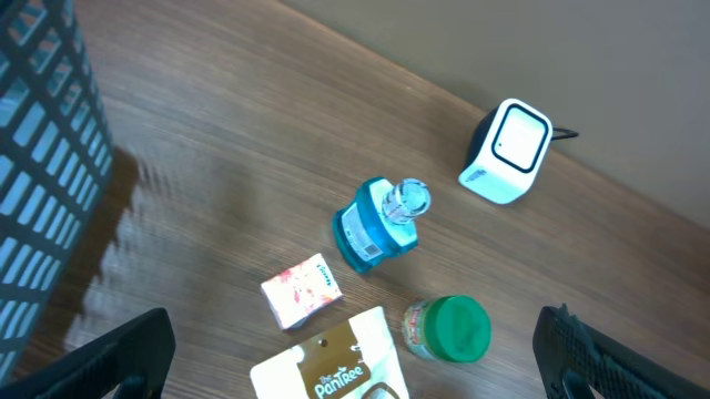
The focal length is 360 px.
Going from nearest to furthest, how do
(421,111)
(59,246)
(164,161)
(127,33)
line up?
(59,246) → (164,161) → (127,33) → (421,111)

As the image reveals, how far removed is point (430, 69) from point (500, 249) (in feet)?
0.980

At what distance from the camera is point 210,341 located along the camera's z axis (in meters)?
0.363

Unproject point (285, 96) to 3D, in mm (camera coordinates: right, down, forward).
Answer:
(-95, -140, 489)

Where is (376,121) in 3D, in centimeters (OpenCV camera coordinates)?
(3.0, -11.4, 52.3)

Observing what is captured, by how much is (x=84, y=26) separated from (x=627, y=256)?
2.795 feet

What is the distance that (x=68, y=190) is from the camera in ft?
0.907

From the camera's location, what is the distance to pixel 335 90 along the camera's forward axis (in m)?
0.519

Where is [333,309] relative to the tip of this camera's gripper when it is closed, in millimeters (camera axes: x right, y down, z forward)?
(-25, 92, 317)

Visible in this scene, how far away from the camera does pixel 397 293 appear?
17.46 inches

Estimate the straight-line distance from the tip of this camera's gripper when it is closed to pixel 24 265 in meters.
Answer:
0.276

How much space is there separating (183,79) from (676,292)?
828 mm

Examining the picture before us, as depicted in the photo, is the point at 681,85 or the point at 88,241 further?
the point at 681,85

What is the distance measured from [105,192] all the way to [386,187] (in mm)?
298

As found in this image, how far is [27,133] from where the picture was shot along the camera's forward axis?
8.10 inches

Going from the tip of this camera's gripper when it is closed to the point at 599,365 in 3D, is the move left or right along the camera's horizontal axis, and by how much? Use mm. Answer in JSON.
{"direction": "right", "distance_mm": 49}

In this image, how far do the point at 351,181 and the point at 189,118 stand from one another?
0.703 feet

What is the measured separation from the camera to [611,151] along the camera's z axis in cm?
59.3

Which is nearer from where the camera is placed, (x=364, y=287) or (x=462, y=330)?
(x=462, y=330)

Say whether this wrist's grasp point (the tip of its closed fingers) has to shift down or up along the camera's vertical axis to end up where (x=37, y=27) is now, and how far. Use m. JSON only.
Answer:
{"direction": "up", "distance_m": 0.125}

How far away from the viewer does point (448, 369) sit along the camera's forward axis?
0.431 m

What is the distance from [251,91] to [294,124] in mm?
72

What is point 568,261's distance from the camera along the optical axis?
1.793 feet

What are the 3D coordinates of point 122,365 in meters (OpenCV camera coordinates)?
(-0.049, 0.035, 0.075)

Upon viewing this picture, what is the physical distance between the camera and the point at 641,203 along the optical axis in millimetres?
647

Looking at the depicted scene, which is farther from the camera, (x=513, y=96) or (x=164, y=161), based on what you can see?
(x=513, y=96)

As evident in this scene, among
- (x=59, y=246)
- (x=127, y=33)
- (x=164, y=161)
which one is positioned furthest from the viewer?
(x=127, y=33)
